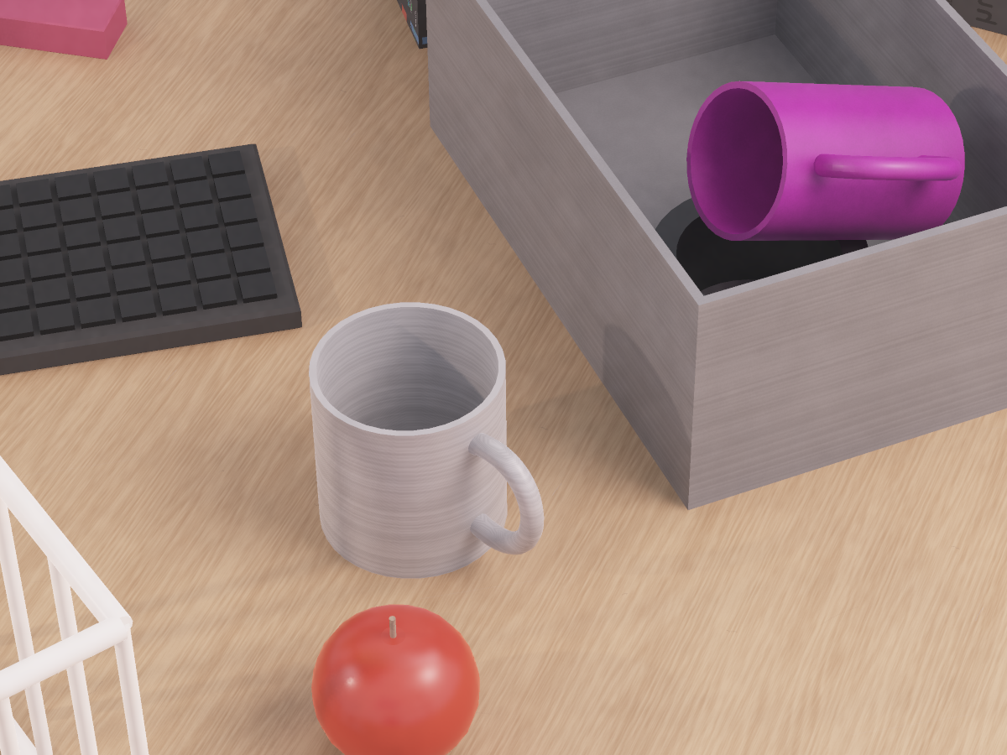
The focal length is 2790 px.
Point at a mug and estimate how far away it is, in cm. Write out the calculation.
Position in the image: (420, 475)
Opposite edges: (378, 306), (446, 572)
Apparent span = sqrt((446 - 378)^2 + (572 - 306)^2) = 275 px
Physical span: about 11.8 cm
Depth = focal length * physical span / apparent span = 2790 * 11.8 / 275 = 119.7 cm
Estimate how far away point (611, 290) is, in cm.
124.0
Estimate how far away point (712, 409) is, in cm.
119.0
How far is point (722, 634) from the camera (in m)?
1.173
